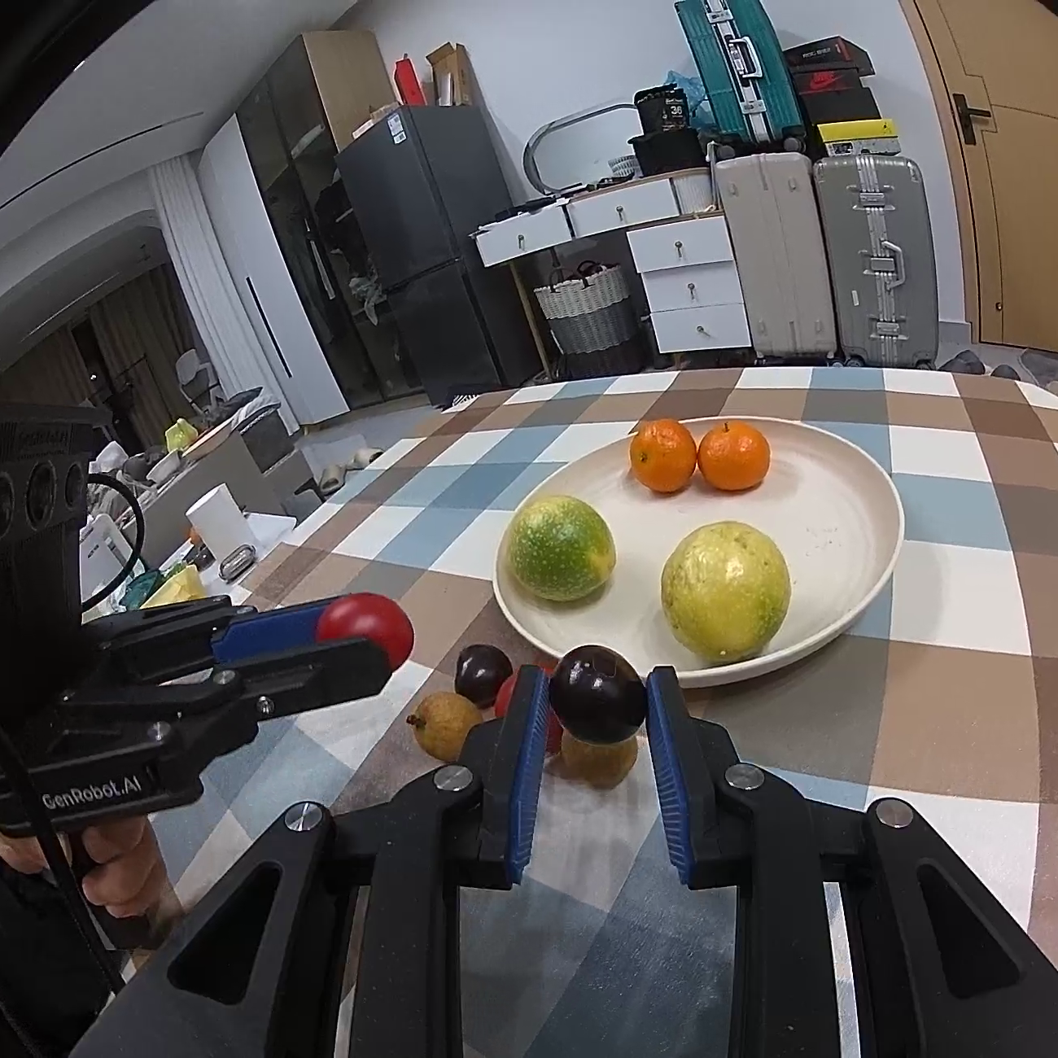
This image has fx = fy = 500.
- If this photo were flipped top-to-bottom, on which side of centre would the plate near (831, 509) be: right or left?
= right
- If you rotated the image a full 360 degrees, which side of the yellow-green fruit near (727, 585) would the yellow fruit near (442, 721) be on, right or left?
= left
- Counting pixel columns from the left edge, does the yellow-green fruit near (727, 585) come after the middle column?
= yes
